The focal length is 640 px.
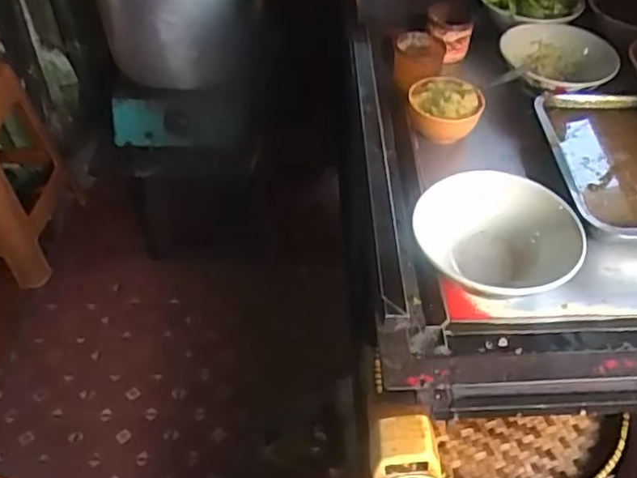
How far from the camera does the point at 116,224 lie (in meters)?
1.828

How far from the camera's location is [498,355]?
56.2cm

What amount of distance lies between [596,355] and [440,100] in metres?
0.335

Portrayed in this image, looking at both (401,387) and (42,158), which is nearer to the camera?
(401,387)

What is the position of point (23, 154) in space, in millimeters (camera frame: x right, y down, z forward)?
(-777, -225, 1764)

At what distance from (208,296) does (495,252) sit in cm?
115.0

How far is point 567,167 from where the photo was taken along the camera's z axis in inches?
27.54

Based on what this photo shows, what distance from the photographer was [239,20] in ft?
4.334

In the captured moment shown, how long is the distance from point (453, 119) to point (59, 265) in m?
1.324

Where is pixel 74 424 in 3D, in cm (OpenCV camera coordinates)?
(-52.2, 39.7, 143.7)

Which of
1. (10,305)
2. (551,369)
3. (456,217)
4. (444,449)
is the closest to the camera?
(551,369)

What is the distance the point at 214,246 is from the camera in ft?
5.630

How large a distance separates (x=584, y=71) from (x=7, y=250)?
54.67 inches

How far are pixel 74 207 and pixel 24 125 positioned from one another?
0.287m

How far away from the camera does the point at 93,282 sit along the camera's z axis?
1.696 metres

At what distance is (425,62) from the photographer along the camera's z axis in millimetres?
772

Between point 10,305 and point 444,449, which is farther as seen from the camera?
point 10,305

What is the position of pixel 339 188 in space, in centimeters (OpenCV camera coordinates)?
(6.1, -14.1, 178.9)

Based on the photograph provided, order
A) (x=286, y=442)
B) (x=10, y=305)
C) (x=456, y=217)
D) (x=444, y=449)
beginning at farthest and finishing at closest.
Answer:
(x=10, y=305) > (x=286, y=442) > (x=444, y=449) > (x=456, y=217)

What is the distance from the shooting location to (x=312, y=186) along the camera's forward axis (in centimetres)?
180.5

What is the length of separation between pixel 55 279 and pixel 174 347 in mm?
395

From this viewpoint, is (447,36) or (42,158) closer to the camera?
(447,36)

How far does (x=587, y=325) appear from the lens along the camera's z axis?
0.590 meters
